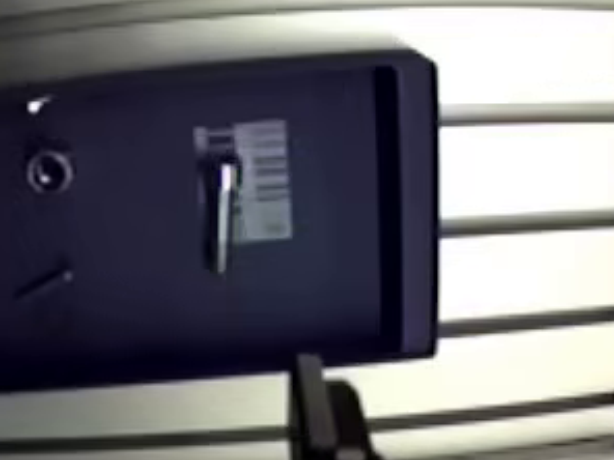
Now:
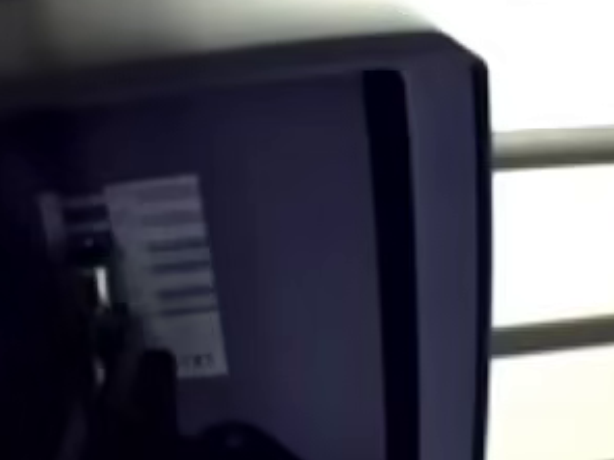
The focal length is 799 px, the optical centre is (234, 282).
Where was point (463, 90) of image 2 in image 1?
[425, 79]
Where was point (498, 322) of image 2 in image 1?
[443, 215]
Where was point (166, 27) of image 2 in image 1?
[270, 41]
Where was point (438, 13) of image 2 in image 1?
[410, 39]
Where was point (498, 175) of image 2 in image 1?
[443, 129]
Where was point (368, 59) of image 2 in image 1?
[379, 61]
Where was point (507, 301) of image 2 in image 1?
[447, 203]
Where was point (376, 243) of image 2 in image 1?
[377, 162]
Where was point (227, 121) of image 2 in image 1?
[301, 92]
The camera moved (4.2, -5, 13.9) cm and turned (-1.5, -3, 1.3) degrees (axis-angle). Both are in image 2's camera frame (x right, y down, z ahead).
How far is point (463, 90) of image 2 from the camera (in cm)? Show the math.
Match in image 1: (425, 79)
Lens distortion: too large to triangulate
Estimated depth ≈ 13.6 cm
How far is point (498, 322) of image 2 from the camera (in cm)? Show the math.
Match in image 1: (443, 215)
Lens distortion: too large to triangulate
Estimated depth ≈ 19.0 cm
